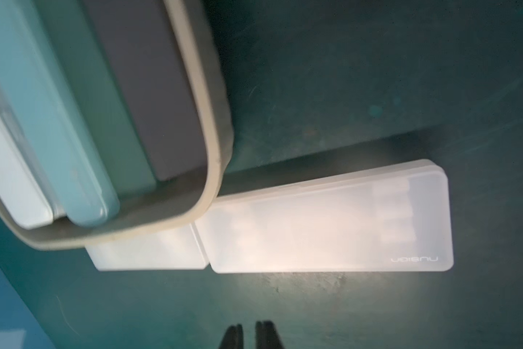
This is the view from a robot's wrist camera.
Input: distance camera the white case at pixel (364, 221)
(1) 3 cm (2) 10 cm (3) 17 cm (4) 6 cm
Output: 3
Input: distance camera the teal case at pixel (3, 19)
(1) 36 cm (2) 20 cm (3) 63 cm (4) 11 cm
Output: 2
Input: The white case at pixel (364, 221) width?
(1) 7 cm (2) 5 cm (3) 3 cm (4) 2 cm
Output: 1
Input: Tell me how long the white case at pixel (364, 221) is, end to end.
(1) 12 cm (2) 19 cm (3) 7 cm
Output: 2
